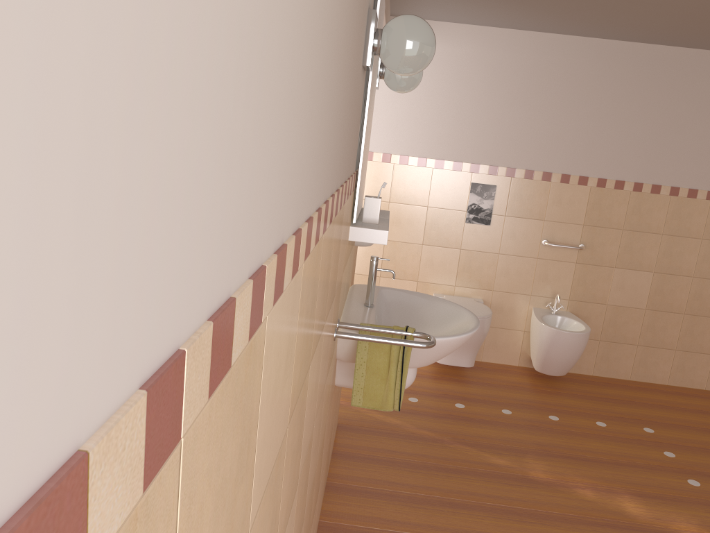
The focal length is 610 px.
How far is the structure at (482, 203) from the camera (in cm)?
421.4
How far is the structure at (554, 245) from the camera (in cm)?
420.1
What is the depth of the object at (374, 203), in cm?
222.2
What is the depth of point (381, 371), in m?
2.055
